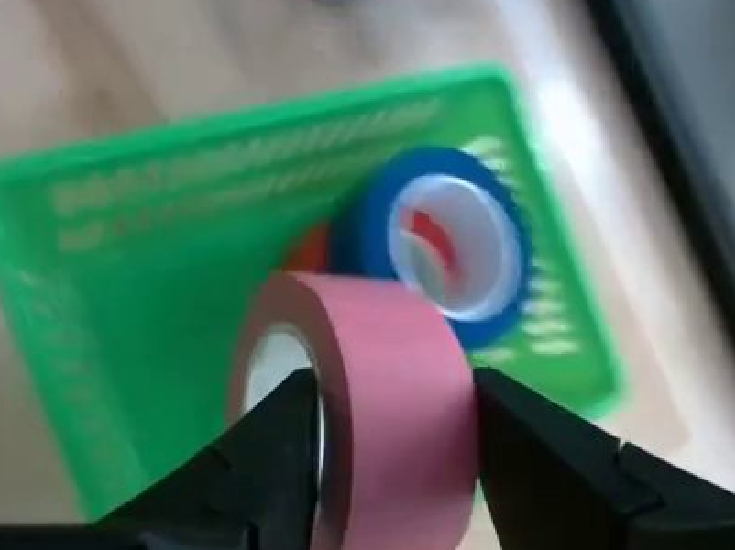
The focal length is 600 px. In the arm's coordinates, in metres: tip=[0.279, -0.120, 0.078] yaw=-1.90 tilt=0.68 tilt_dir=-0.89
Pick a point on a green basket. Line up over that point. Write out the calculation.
Green basket: at (101, 248)
Going straight down, the gripper lands at: (409, 399)
Error right in the picture ~ -0.054 m
Error up in the picture ~ 0.044 m
Picture right, in the arm's axes = (cos(yaw), sin(yaw)) = (cos(-1.90), sin(-1.90)) = (-0.323, -0.946)
Picture up, in the arm's axes = (-sin(yaw), cos(yaw)) = (0.946, -0.323)
Move = error right * picture right + error up * picture up = -0.054 * (-0.323, -0.946) + 0.044 * (0.946, -0.323) = (0.059, 0.037) m
Goal = tip + move = (0.279, -0.120) + (0.059, 0.037) = (0.338, -0.083) m
Distance to move = sqrt(0.059**2 + 0.037**2) = 0.070 m
Lined up before moving (within 0.02 m)? 0.070 >= 0.02, so no
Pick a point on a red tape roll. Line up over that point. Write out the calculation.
Red tape roll: at (383, 433)
Going straight down, the gripper lands at: (409, 399)
Error right in the picture ~ -0.012 m
Error up in the picture ~ -0.006 m
Picture right, in the arm's axes = (cos(yaw), sin(yaw)) = (cos(-1.90), sin(-1.90)) = (-0.323, -0.946)
Picture up, in the arm's axes = (-sin(yaw), cos(yaw)) = (0.946, -0.323)
Move = error right * picture right + error up * picture up = -0.012 * (-0.323, -0.946) + (-0.006) * (0.946, -0.323) = (-0.002, 0.013) m
Goal = tip + move = (0.279, -0.120) + (-0.002, 0.013) = (0.277, -0.107) m
Distance to move = sqrt((-0.002)**2 + 0.013**2) = 0.013 m
Lined up before moving (within 0.02 m)? 0.013 < 0.02, so yes
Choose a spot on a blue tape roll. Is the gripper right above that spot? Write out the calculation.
Blue tape roll: at (438, 239)
Going straight down, the gripper lands at: (409, 399)
Error right in the picture ~ 0.036 m
Error up in the picture ~ 0.048 m
Picture right, in the arm's axes = (cos(yaw), sin(yaw)) = (cos(-1.90), sin(-1.90)) = (-0.323, -0.946)
Picture up, in the arm's axes = (-sin(yaw), cos(yaw)) = (0.946, -0.323)
Move = error right * picture right + error up * picture up = 0.036 * (-0.323, -0.946) + 0.048 * (0.946, -0.323) = (0.034, -0.050) m
Goal = tip + move = (0.279, -0.120) + (0.034, -0.050) = (0.313, -0.170) m
Distance to move = sqrt(0.034**2 + (-0.050)**2) = 0.060 m
Lined up (within 0.02 m)? 0.060 >= 0.02, so no
